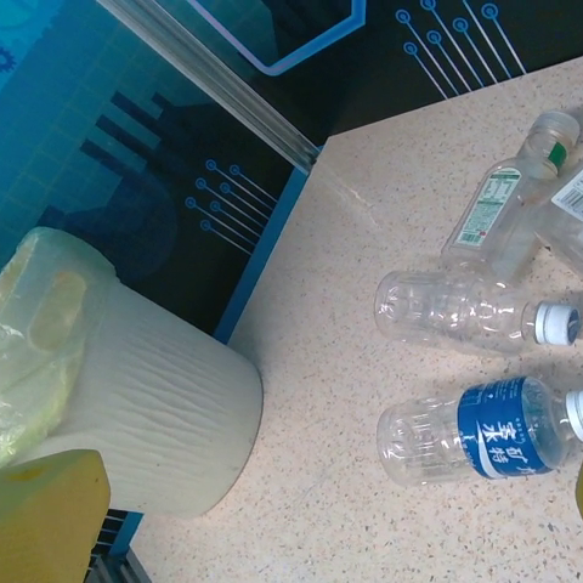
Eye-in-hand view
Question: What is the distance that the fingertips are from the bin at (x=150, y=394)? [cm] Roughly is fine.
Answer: 43cm

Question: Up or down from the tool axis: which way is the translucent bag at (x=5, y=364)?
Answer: down

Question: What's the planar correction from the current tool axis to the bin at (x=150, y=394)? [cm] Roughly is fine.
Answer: left: 19cm, then down: 23cm

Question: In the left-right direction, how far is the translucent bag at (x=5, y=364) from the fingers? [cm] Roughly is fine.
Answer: left: 27cm

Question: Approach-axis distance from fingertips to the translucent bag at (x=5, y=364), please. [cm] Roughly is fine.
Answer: 25cm

